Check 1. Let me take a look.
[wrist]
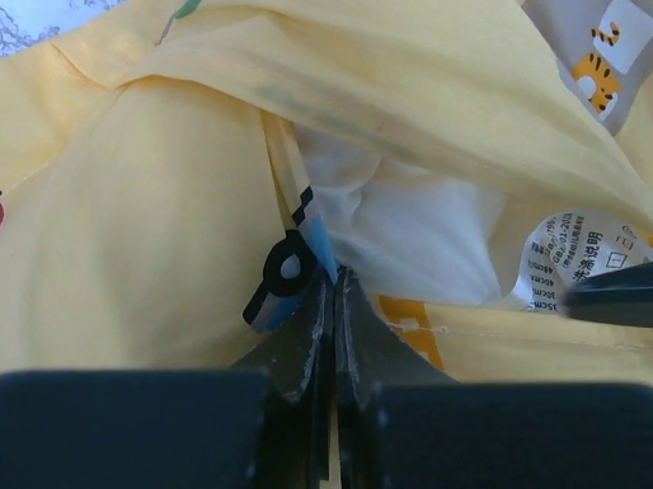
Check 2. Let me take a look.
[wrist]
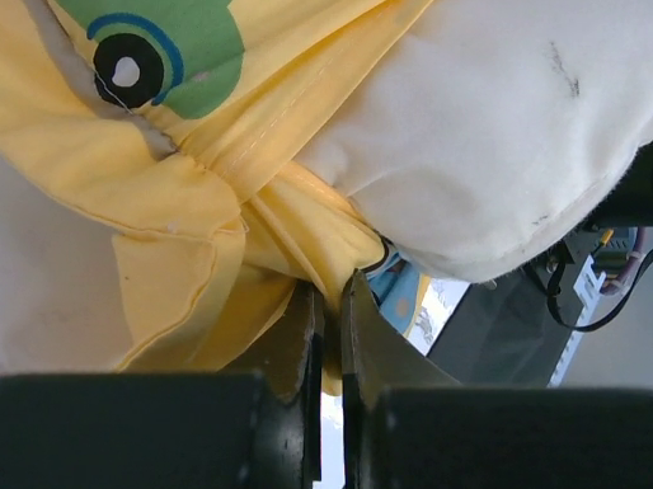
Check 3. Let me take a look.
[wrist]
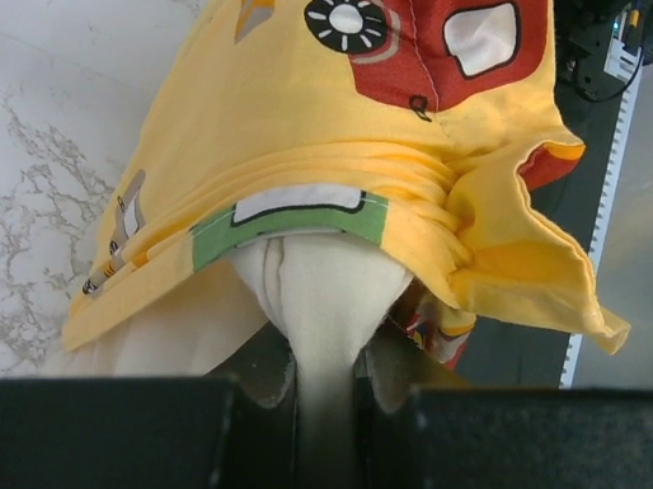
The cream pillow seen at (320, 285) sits 95 mm from the camera.
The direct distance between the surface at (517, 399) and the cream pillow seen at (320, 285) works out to 62 mm.
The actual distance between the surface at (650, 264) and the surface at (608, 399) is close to 507 mm.
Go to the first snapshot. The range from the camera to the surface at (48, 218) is 126 mm.
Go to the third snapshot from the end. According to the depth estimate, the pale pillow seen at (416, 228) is 139 mm from the camera.
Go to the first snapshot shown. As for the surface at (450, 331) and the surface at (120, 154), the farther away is the surface at (450, 331).
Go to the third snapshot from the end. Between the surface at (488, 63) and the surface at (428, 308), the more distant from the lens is the surface at (428, 308).
